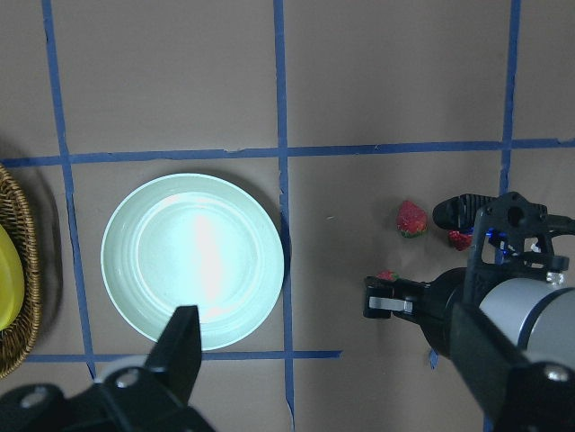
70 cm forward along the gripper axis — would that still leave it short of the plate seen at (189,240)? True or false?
False.

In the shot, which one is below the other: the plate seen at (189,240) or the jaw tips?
The jaw tips.

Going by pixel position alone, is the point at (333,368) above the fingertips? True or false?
False.

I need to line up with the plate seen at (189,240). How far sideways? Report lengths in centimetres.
13.5 left

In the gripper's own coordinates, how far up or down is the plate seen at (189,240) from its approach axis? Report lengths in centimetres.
5.3 down

